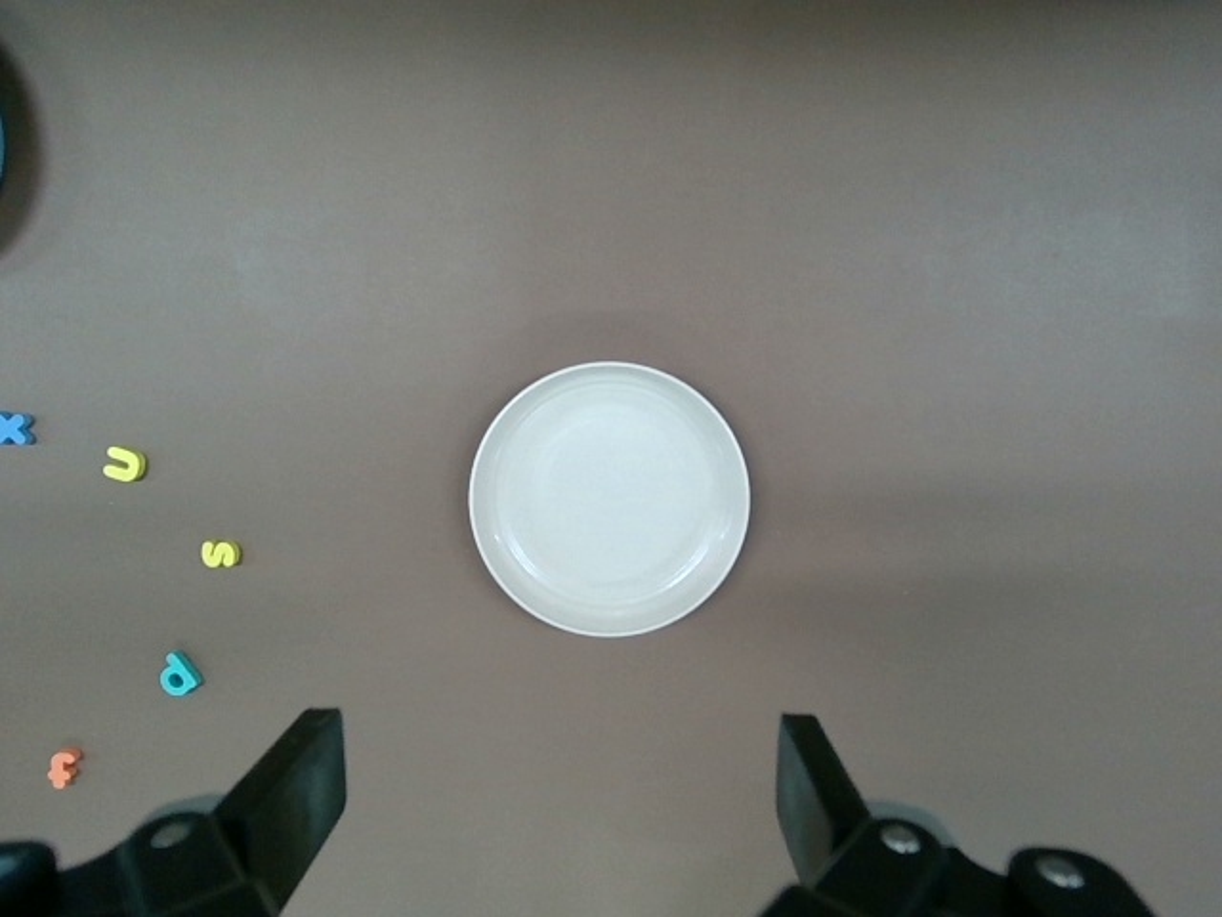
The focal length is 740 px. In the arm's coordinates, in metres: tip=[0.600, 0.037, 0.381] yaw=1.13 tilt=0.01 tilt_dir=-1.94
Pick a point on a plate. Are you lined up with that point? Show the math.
Plate: pixel (608, 497)
Spot straight below the gripper: (602, 483)
Gap right in the picture ≈ 0.004 m
Gap up in the picture ≈ -0.011 m
Picture right, in the arm's axes = (cos(yaw), sin(yaw)) = (cos(1.13), sin(1.13)) = (0.427, 0.904)
Picture up, in the arm's axes = (-sin(yaw), cos(yaw)) = (-0.904, 0.427)
Move = gap right × picture right + gap up × picture up = 0.004 × (0.427, 0.904) + (-0.011) × (-0.904, 0.427) = (0.012, -0.001) m
New position = tip + move = (0.600, 0.037) + (0.012, -0.001) = (0.612, 0.036) m
Distance to move = √(0.012² + (-0.001)²) = 0.012 m
Lined up (within 0.02 m)? 0.012 < 0.02, so yes
